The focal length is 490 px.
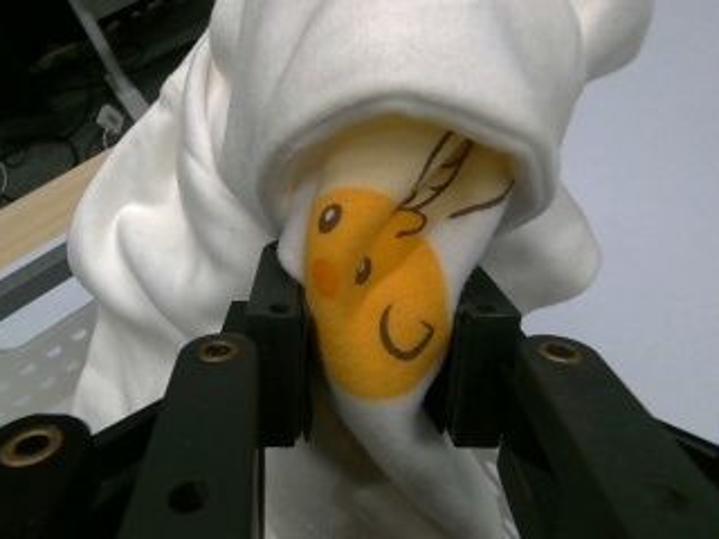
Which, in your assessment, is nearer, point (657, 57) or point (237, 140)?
point (237, 140)

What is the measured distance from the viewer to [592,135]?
34.4cm

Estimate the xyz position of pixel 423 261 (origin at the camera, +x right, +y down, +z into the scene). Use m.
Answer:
(0.010, -0.001, 0.080)

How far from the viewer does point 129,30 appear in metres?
1.823

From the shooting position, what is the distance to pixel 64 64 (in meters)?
1.740

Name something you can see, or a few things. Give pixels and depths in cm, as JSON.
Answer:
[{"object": "white garment", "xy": [378, 124], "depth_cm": 7.6}]

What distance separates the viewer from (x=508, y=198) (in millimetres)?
83

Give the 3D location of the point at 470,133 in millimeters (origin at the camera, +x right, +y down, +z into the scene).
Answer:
(16, -20, 71)

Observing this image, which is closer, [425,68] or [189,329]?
[425,68]

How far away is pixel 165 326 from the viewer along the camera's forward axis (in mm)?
144

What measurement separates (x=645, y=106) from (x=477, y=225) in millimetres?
344

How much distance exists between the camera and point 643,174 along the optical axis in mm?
320

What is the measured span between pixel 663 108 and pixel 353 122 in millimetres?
359

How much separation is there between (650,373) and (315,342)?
22.6 centimetres

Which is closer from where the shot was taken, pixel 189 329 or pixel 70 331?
pixel 189 329

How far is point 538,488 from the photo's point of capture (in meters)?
0.073

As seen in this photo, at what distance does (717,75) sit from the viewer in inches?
14.25

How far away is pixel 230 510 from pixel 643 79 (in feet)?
1.380
